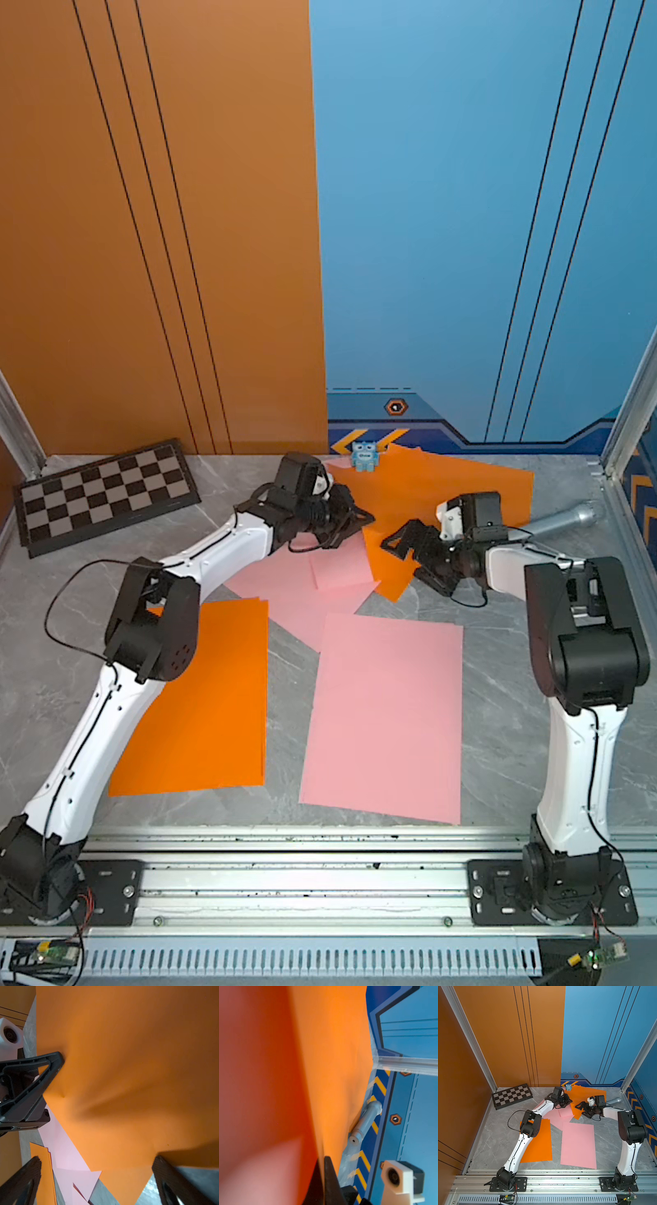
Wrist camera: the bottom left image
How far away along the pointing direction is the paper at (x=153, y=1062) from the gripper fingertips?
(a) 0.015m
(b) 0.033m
(b)
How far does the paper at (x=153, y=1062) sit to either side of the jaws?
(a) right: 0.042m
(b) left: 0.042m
(a)
